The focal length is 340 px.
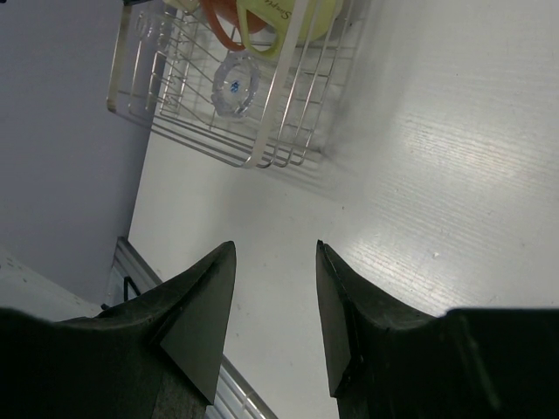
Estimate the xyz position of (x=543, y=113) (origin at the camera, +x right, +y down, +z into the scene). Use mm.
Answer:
(194, -71, 255)

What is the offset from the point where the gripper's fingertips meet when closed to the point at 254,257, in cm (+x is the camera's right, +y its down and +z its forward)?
(-3.8, 4.9, 32.1)

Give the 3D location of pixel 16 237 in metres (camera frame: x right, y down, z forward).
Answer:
(-0.519, 0.058, 0.652)

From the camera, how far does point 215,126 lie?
1.777 feet

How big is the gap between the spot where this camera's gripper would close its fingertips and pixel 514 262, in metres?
0.217

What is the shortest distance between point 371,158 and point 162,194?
17.53 inches

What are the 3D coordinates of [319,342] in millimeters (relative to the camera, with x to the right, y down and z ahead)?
(37, 153, 389)

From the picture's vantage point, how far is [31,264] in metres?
0.688

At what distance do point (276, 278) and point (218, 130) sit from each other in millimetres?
254

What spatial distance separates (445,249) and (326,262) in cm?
22.1

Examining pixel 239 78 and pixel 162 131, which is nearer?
pixel 239 78

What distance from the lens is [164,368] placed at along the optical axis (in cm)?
6.8

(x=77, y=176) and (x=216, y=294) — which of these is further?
(x=77, y=176)

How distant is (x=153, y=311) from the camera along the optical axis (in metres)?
0.076

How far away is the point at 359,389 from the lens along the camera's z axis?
64mm

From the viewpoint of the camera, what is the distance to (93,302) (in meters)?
0.814

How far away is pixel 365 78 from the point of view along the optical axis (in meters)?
0.363

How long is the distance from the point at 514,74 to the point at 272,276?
1.074 feet

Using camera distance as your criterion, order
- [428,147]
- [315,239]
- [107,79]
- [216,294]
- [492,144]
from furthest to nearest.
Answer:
[107,79], [315,239], [428,147], [492,144], [216,294]

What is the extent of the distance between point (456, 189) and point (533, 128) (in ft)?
0.233

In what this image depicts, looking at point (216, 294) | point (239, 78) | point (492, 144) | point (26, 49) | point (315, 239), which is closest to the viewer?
point (216, 294)

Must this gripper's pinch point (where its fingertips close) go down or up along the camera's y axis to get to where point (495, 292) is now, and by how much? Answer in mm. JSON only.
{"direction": "down", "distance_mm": 50}

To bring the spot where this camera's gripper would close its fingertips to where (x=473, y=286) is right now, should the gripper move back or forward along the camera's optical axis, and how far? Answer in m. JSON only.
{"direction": "forward", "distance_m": 0.134}

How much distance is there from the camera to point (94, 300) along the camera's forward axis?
2.666ft

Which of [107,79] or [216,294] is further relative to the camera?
[107,79]

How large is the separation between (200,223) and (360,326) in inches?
20.69

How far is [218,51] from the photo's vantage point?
0.551m
